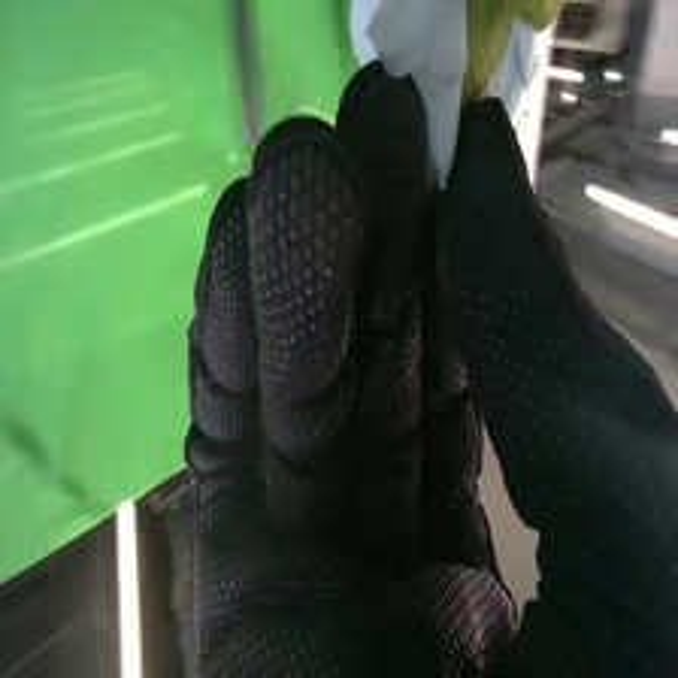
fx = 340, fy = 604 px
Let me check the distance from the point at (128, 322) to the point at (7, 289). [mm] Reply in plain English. The direct distance between the point at (128, 322) and the point at (7, 289) works out to 268 millimeters.
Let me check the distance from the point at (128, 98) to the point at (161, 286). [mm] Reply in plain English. The direct distance between the point at (128, 98) and the point at (161, 286) works out to 313 millimeters.
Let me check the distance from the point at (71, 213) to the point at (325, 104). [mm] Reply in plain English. The direct distance between the point at (71, 213) and the point at (325, 104) works out to 772 millimeters.
